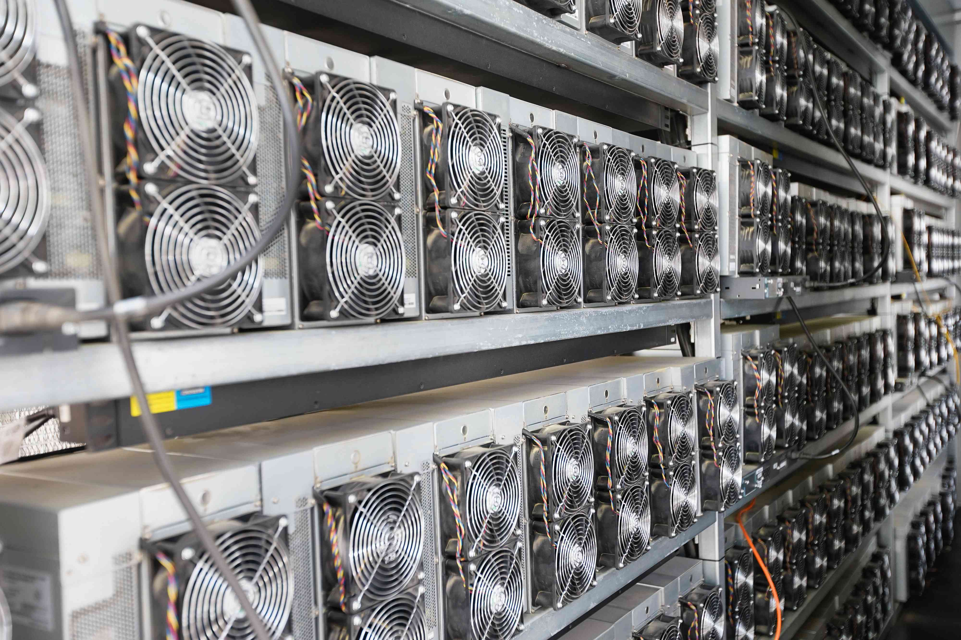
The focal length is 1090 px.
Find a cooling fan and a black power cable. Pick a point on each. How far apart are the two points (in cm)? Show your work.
Cooling fan: pixel (188, 108), depth ~ 85.9 cm
Black power cable: pixel (842, 388), depth ~ 249.4 cm
Difference in the image plane ~ 110.2 cm
Depth difference = 249.4 - 85.9 = 163.5 cm
Distance = sqrt(difference in the image plane**2 + depth difference**2) = sqrt(110.2**2 + 163.5**2) = 197.2 cm
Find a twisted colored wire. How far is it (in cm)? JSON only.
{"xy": [132, 113], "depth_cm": 82.6}
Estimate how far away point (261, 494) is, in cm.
94.3
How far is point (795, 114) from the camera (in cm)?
226.4
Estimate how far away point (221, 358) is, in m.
0.907
